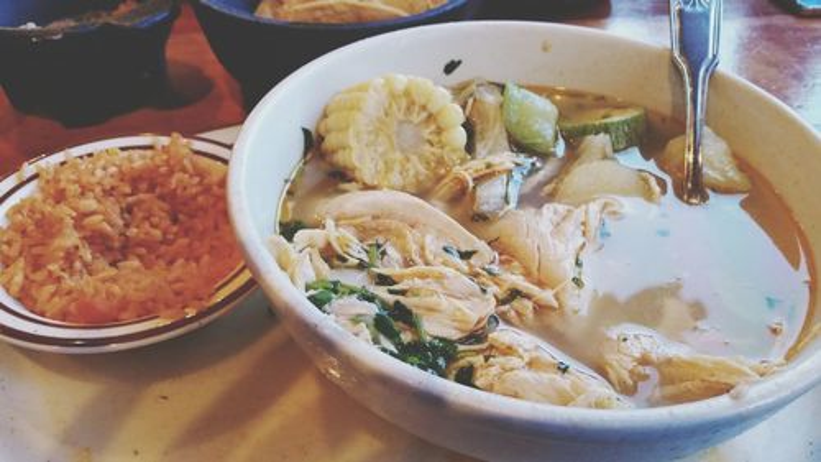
the shredded chicken at [672, 367] z distance from camera:
0.361 m
nearer the camera, the surface at [541, 109] or the surface at [731, 323]:
The surface at [731, 323]
the surface at [138, 296] distance to camera:
0.411 m
the surface at [271, 122] observed depth:
0.412 m
